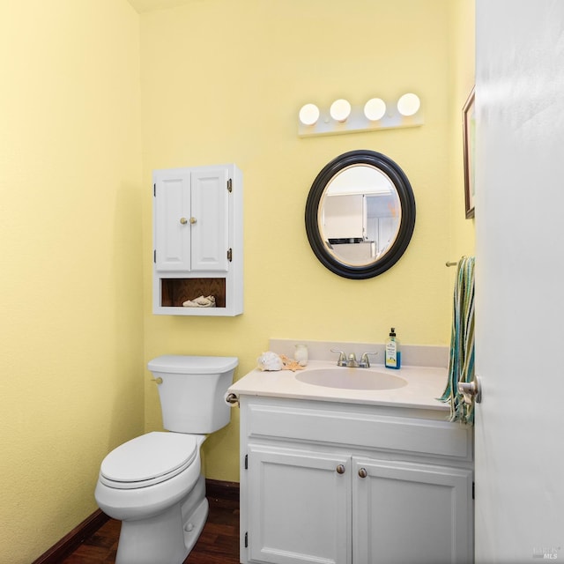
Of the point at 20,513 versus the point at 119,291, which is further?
the point at 119,291

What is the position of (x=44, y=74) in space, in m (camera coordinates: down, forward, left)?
(-0.89, 1.63, 1.02)

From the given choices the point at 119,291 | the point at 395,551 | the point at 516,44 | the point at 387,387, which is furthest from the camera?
the point at 119,291

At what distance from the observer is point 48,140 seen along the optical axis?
65.1 inches

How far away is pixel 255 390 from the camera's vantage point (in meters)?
1.55

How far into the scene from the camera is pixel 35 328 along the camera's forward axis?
5.19ft

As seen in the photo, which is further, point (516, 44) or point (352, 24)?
point (352, 24)

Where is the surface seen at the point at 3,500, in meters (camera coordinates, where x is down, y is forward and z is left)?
(0.82, 1.42, 1.05)

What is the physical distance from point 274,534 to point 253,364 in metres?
0.82

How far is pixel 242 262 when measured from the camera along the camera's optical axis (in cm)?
213

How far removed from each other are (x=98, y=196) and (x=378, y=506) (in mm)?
1901

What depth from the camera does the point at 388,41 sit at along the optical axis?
6.40 ft

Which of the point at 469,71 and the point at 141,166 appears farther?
the point at 141,166

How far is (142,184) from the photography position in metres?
2.29

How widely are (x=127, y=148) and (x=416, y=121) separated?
5.18ft

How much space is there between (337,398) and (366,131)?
4.44ft

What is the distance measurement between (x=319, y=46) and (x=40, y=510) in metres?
2.57

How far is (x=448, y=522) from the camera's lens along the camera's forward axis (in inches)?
53.3

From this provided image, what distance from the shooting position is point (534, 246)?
0.55 metres

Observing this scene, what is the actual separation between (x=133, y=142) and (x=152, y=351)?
4.06ft

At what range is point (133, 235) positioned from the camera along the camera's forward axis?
2211 mm

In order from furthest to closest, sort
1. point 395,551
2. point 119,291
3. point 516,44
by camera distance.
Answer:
point 119,291 → point 395,551 → point 516,44

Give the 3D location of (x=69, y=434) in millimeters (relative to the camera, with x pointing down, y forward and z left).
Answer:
(694, 1731, 971)
